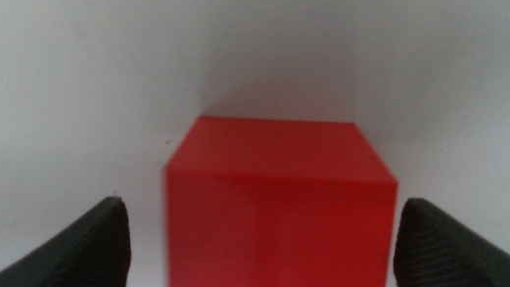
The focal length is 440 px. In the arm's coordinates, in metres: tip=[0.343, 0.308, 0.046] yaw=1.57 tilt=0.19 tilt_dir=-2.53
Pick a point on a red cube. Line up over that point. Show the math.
Red cube: pixel (280, 202)
Where the gripper would land: (260, 235)
Error right in the picture ≈ 0.005 m
Error up in the picture ≈ 0.014 m
Picture right, in the arm's axes = (cos(yaw), sin(yaw)) = (cos(1.57), sin(1.57)) = (0.001, 1.000)
Picture up, in the arm's axes = (-sin(yaw), cos(yaw)) = (-1.000, 0.001)
Move = error right · picture right + error up · picture up = 0.005 · (0.001, 1.000) + 0.014 · (-1.000, 0.001) = (-0.014, 0.005) m
New position = tip + move = (0.343, 0.308) + (-0.014, 0.005) = (0.329, 0.313) m
Distance to move = √((-0.014)² + 0.005²) = 0.015 m
Lined up already (within 0.02 m)? 0.015 < 0.02, so yes
